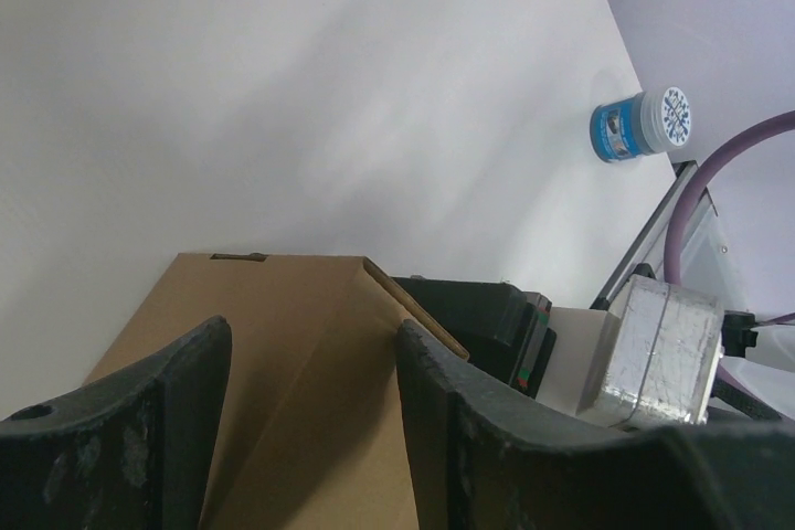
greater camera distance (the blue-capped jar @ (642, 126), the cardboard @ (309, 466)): the blue-capped jar
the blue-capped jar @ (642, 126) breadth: 5.8 centimetres
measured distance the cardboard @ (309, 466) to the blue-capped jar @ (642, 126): 48.4 centimetres
